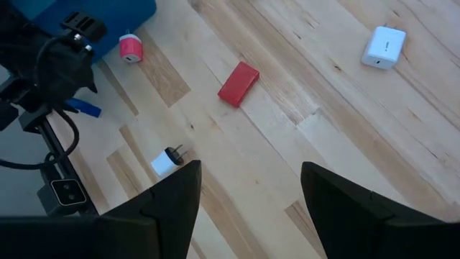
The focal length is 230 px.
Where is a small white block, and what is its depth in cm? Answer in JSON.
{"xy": [384, 47], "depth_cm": 30.9}
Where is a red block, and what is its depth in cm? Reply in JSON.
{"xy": [243, 78], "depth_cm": 34.5}
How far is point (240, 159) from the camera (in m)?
0.341
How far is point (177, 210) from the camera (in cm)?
7.1
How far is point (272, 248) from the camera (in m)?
0.313
